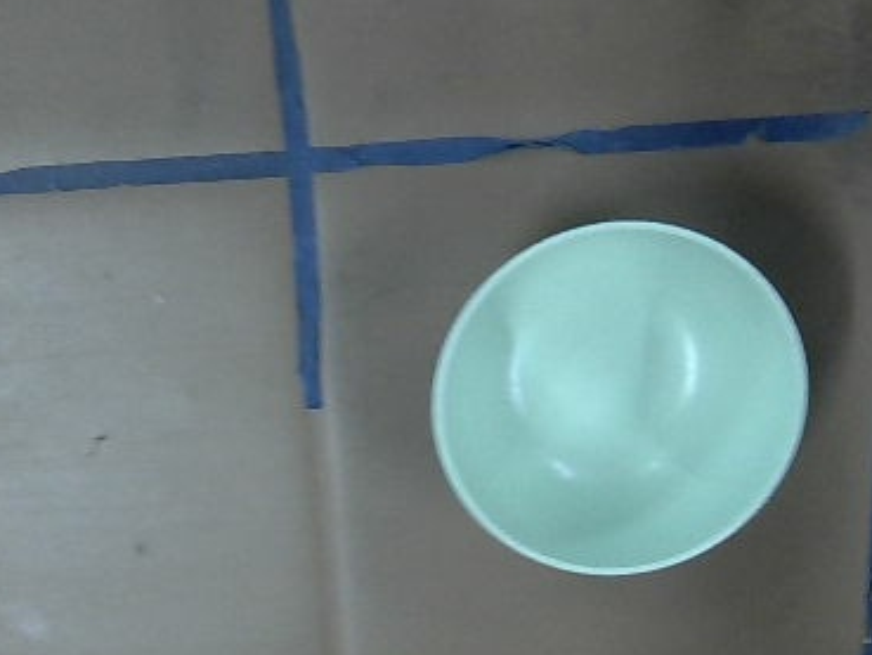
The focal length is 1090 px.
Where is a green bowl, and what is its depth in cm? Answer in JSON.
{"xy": [622, 386], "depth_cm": 45.1}
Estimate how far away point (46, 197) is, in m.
0.43
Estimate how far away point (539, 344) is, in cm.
44.5
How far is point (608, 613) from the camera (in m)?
0.48
